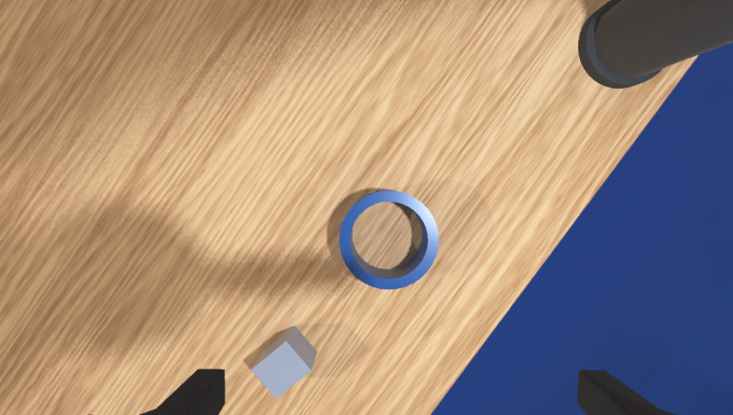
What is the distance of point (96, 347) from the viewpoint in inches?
18.28

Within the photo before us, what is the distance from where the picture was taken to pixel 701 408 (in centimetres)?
118.4

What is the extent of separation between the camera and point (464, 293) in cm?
45.7

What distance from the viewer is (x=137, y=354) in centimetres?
46.4

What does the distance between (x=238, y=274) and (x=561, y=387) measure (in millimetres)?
1102

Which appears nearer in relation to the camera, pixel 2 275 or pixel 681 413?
pixel 2 275

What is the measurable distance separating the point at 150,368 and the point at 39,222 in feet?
0.654

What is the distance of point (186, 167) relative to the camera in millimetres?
453

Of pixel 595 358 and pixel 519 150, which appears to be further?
pixel 595 358

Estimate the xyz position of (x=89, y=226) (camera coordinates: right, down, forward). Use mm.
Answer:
(-300, 20, 457)

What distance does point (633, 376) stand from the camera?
118.1 centimetres

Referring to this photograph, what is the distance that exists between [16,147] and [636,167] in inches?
52.12

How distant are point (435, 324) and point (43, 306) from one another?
1.417 ft

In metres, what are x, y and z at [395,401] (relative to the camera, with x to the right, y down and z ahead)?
(0.033, 0.217, 0.464)

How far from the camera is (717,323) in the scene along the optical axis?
46.08 inches

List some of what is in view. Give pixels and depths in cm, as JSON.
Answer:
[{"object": "block", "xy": [284, 362], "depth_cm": 41.5}]

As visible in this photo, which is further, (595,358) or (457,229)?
(595,358)

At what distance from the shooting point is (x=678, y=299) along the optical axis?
116.8 cm
